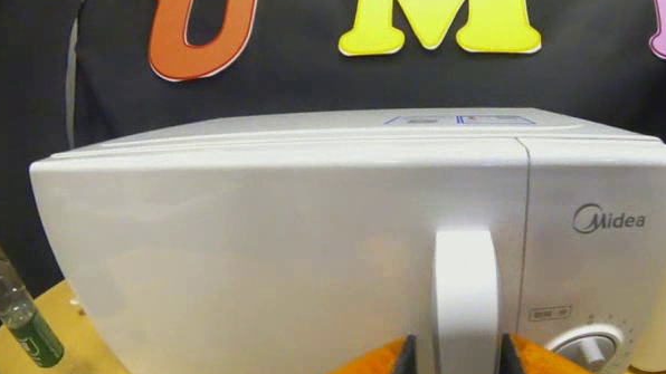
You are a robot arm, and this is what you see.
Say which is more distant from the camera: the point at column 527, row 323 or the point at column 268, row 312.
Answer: point at column 268, row 312
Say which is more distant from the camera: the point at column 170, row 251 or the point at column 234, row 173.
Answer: point at column 170, row 251
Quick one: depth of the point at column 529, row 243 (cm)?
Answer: 10.5
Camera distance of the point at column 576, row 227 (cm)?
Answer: 9.8
